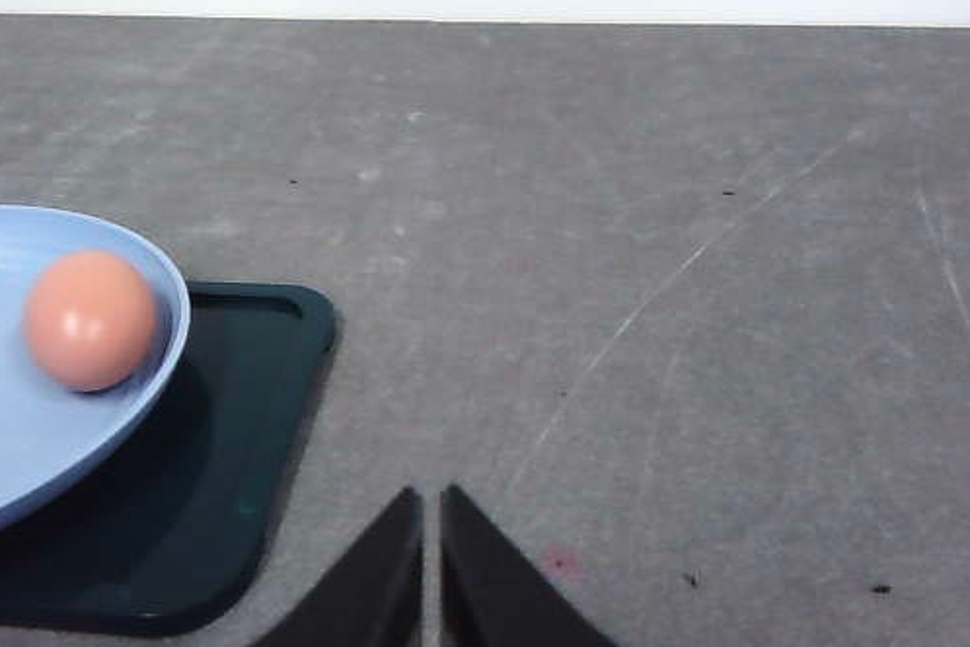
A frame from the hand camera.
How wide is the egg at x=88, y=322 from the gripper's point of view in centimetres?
approx. 4.5 cm
